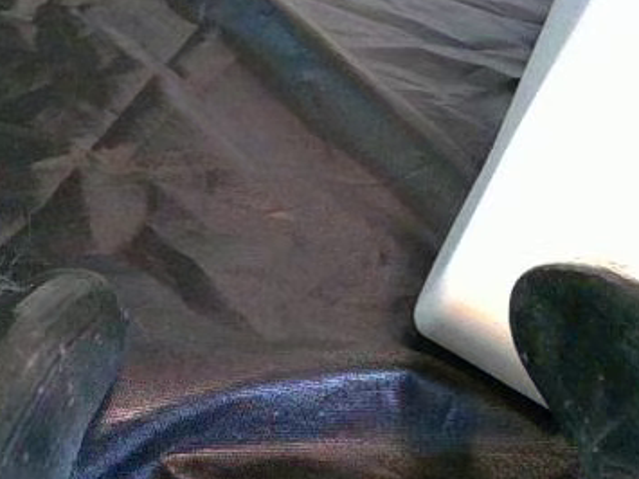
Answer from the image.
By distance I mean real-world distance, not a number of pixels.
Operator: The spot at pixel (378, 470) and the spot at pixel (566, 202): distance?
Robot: Roughly 2.0 inches.
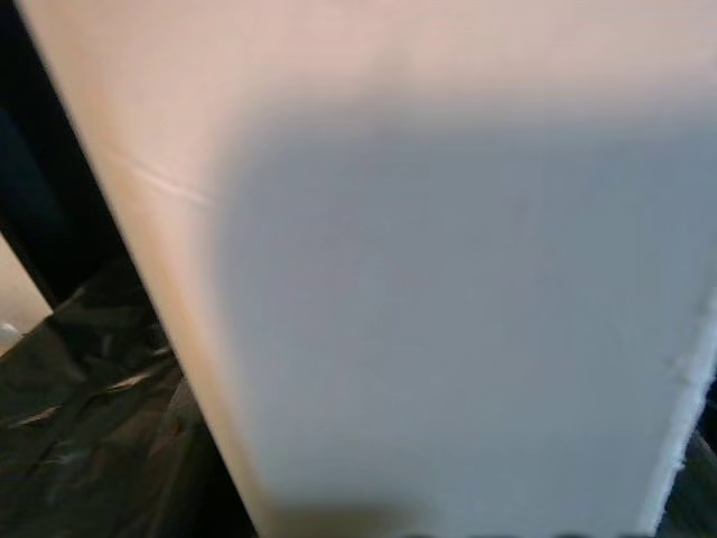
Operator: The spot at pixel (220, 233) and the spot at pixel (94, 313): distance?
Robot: Roughly 14.2 inches.
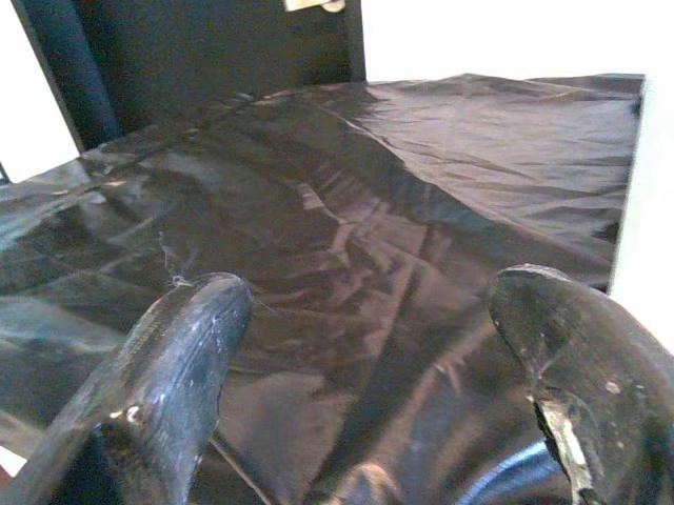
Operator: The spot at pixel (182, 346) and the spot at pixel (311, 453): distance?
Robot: Roughly 3.3 inches.
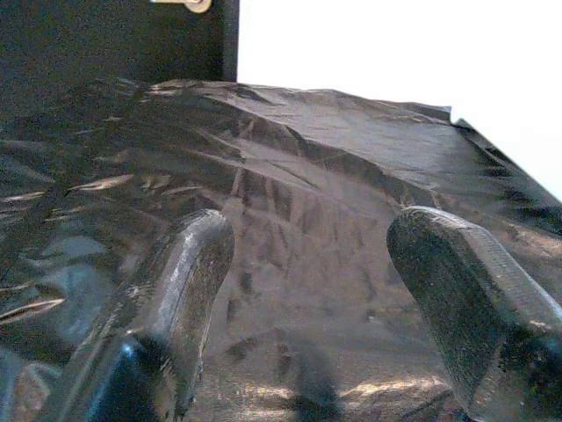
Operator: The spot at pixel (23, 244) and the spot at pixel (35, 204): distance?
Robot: Roughly 2.0 inches.
